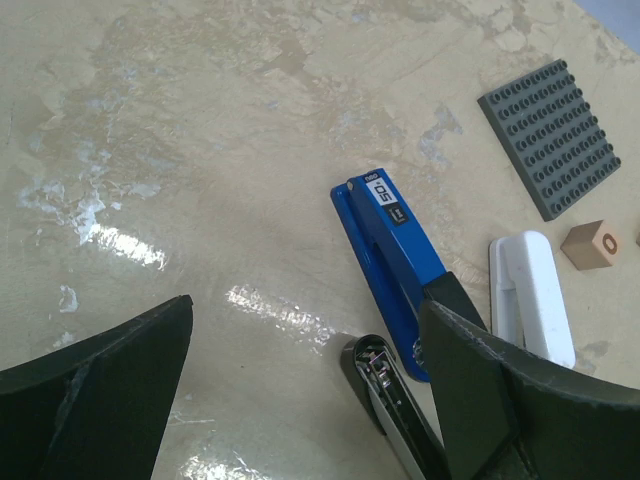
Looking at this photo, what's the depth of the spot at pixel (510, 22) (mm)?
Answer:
390 millimetres
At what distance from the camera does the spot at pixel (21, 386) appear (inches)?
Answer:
2.7 inches
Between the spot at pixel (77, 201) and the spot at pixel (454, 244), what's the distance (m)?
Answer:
0.259 metres
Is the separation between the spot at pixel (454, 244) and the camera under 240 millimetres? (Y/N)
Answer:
N
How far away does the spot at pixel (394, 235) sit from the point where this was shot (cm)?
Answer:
23.9 centimetres
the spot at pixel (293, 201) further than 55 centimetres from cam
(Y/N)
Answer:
N
